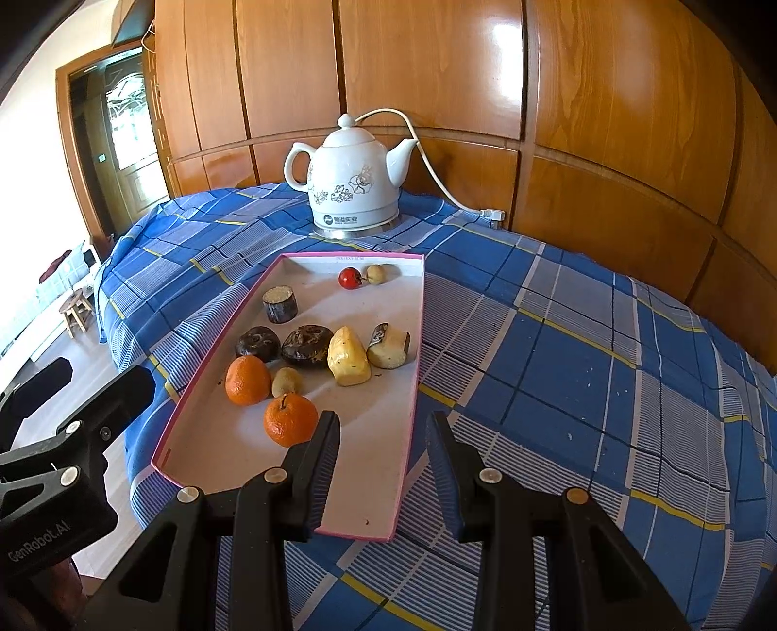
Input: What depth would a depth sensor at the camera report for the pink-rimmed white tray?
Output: 19.5 centimeters
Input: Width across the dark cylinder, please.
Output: 3.4 centimeters
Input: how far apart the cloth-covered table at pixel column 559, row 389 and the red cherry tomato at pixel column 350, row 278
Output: 24.6 centimeters
